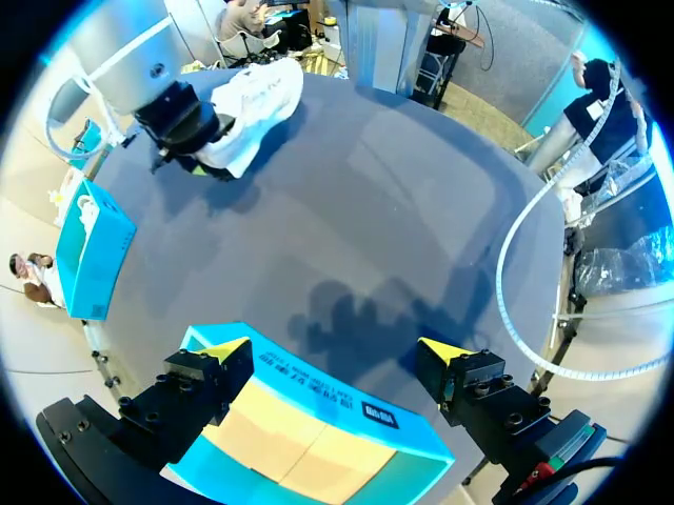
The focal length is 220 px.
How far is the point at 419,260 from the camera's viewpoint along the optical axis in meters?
0.361

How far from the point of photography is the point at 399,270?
1.175ft

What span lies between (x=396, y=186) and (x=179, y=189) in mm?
490

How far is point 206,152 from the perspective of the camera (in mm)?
284

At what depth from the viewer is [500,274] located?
0.347 m

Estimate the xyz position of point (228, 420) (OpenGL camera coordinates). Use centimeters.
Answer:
(-20.3, -30.8, -30.1)

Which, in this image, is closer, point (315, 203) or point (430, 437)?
point (430, 437)

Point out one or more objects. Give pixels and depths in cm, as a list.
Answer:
- shoe (258, 95): 28.7 cm

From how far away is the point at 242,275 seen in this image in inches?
14.49

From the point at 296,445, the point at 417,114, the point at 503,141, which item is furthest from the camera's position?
the point at 503,141

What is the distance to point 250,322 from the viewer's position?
34.9cm

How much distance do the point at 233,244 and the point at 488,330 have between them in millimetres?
500

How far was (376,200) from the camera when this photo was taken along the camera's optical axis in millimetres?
388

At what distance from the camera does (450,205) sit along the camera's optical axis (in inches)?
14.98

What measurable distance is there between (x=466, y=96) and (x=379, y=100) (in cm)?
191.7

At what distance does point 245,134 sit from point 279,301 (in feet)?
0.948

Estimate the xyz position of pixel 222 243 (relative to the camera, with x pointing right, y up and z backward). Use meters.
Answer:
(-0.213, 0.027, -0.383)

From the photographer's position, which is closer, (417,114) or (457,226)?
(457,226)
